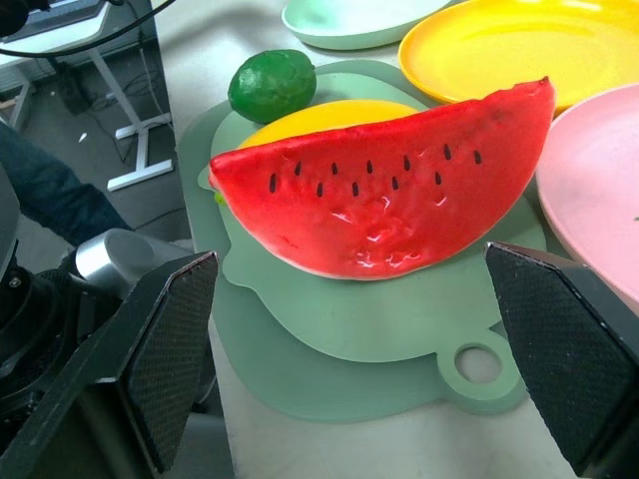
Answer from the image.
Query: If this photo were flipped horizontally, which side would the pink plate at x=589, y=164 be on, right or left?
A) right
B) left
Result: B)
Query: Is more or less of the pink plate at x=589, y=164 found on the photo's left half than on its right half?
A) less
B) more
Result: A)
